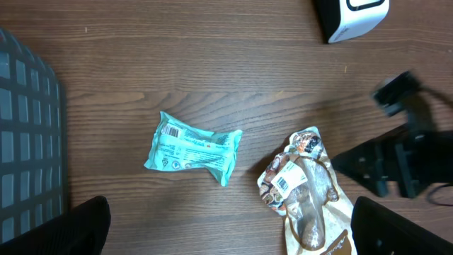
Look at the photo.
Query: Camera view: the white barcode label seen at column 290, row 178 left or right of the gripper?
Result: Right
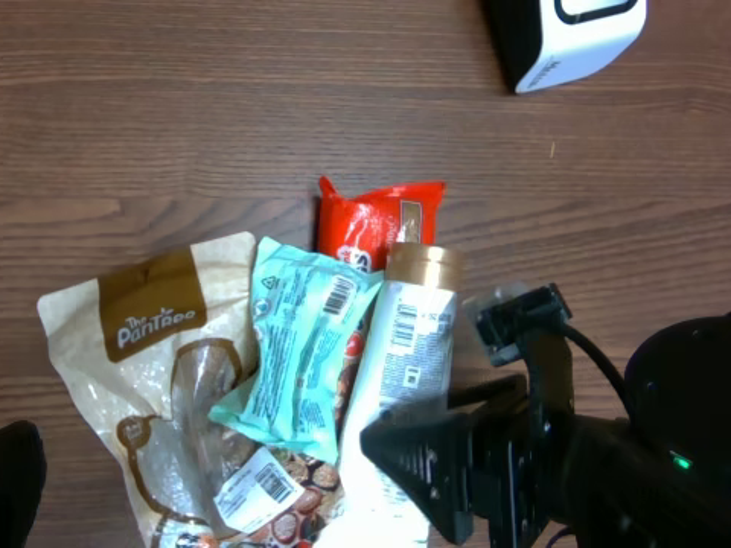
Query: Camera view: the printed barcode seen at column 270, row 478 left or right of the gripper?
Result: Left
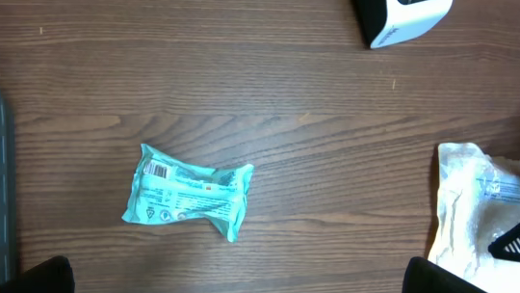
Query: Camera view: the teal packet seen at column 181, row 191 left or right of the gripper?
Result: Left
